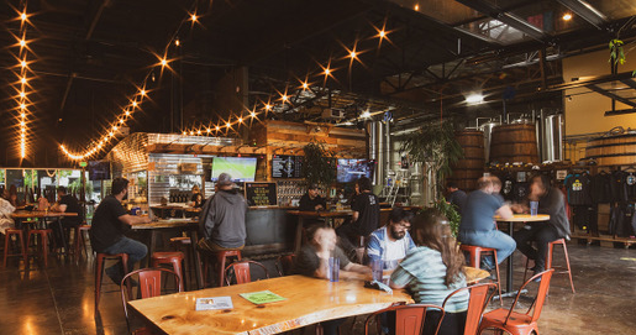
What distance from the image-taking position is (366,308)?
249 centimetres

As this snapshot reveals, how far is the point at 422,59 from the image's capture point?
13.0m

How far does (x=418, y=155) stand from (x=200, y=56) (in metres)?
6.03

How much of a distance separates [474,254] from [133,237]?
17.9ft

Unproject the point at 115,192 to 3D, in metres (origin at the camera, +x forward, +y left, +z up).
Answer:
(5.17, 2.64, -0.32)

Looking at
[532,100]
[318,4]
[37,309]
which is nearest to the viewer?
[37,309]

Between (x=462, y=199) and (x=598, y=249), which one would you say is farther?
(x=598, y=249)

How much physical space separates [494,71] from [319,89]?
4971 mm

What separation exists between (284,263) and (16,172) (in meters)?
15.4

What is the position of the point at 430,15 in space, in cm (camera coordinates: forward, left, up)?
(735, -184, 251)

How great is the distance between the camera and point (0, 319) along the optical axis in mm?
4502

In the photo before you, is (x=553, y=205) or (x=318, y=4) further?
(x=318, y=4)

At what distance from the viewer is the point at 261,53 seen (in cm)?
1072

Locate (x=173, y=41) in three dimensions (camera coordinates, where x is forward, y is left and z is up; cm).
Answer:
(837, 294, 252)

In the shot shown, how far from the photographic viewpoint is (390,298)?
2678 mm

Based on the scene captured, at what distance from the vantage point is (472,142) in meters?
11.4

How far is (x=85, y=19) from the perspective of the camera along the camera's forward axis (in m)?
8.49

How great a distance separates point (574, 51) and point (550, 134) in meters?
3.17

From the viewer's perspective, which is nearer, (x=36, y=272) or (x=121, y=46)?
(x=36, y=272)

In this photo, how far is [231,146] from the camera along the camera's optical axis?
37.5 feet

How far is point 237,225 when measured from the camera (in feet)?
17.6

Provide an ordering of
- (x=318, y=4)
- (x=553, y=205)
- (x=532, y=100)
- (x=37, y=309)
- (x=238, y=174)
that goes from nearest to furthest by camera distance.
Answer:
(x=37, y=309)
(x=553, y=205)
(x=318, y=4)
(x=238, y=174)
(x=532, y=100)

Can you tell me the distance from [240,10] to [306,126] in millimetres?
3790
